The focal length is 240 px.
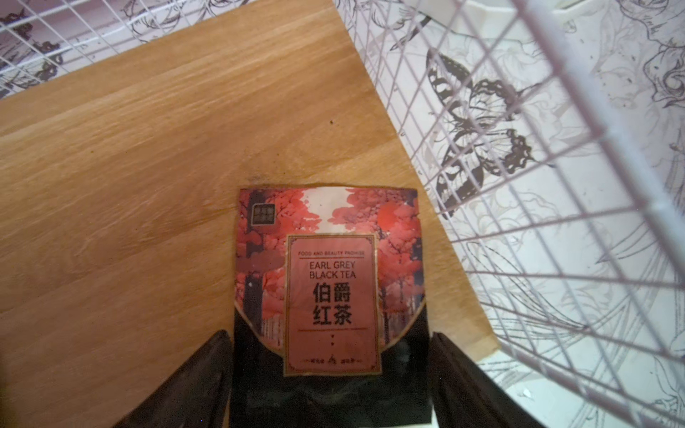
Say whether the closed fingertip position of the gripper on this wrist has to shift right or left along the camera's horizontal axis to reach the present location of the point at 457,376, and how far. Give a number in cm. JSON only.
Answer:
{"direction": "right", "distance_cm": 3.9}

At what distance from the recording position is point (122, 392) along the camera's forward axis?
87 mm

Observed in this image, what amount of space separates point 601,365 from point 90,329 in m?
0.21

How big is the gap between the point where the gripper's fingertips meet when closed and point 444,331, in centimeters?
4.6

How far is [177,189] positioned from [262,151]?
0.04m

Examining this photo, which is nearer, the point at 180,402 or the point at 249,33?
the point at 180,402

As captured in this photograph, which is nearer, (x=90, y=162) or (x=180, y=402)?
(x=180, y=402)

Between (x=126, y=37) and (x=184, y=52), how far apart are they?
0.154ft

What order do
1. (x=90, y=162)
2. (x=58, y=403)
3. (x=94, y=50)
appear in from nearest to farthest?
(x=58, y=403)
(x=90, y=162)
(x=94, y=50)

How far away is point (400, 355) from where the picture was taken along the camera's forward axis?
3.44 inches

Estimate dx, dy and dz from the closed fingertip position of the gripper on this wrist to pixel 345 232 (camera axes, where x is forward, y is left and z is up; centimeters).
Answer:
(0.1, -0.6, 4.2)

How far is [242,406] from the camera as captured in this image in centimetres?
8.4

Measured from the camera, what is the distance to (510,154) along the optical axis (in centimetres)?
12.6

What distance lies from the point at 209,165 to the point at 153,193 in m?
0.03

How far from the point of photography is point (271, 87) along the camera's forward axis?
0.12 metres

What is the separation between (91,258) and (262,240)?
0.07 m

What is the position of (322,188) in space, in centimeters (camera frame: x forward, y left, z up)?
(10.4, 0.4, 0.9)

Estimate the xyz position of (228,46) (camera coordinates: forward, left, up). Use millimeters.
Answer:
(127, 54, 81)

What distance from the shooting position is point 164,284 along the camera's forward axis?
9.8cm

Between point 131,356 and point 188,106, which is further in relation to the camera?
point 188,106

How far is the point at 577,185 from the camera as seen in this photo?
0.401 ft

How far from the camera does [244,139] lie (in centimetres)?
11.5

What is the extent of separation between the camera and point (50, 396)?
0.283 feet

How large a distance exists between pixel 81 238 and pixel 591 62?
0.28m

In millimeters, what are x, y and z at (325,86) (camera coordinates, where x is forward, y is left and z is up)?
(122, 3, 59)

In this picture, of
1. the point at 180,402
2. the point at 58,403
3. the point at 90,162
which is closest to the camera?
the point at 180,402

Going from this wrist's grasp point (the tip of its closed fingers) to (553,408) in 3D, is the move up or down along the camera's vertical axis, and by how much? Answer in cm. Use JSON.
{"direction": "down", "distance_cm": 2.9}
